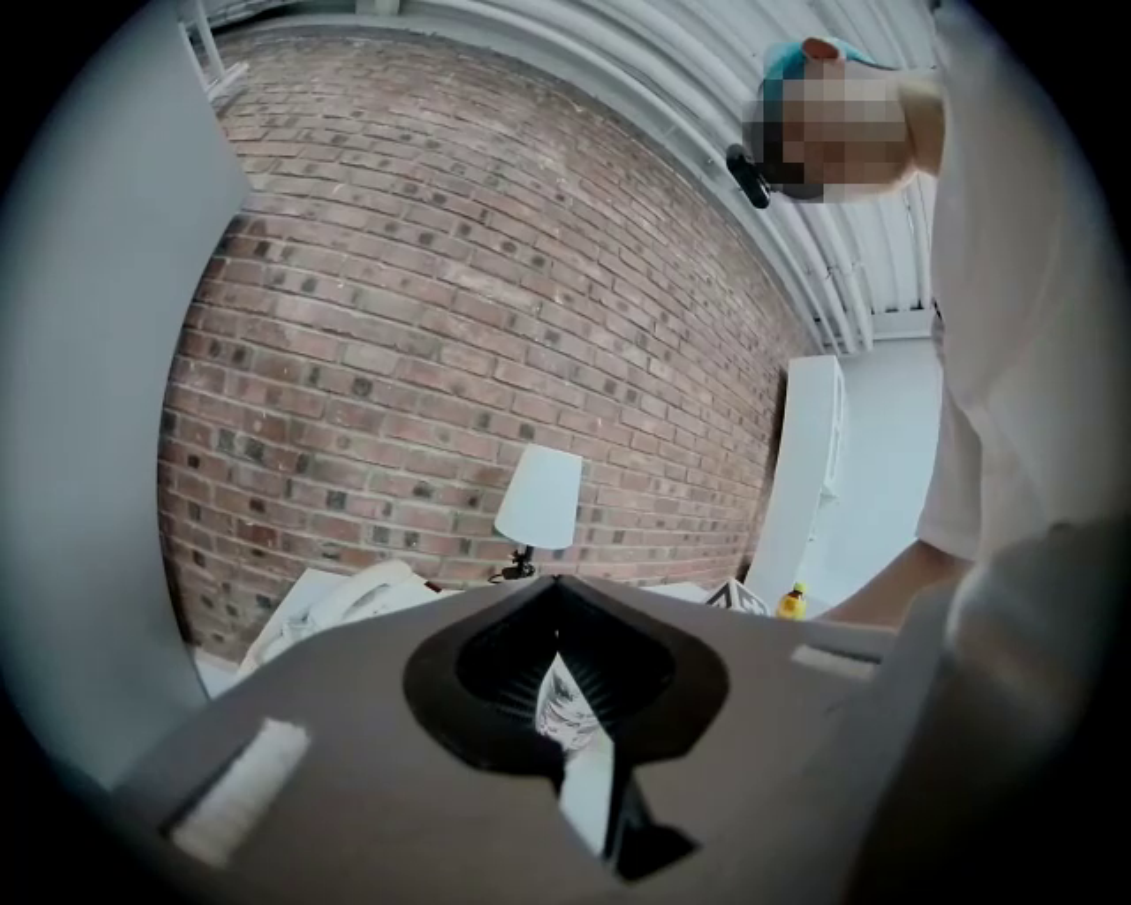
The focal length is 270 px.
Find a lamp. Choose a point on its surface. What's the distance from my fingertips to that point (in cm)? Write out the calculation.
Where the fingertips would meet: at (579, 570), depth ≈ 11.0 cm
Lamp: at (539, 504), depth ≈ 46.3 cm
Forward = object depth - fingertip depth = 46.3 - 11.0 = 35.3 cm
Right of the fingertips ≈ -4.6 cm
Down from the fingertips ≈ 4.7 cm
Distance = √(forward² + right² + down²) = √(35.3² + (-4.6)² + 4.7²) = 35.9 cm
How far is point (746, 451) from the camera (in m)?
1.120
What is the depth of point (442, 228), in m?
0.474
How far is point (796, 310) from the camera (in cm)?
141.5
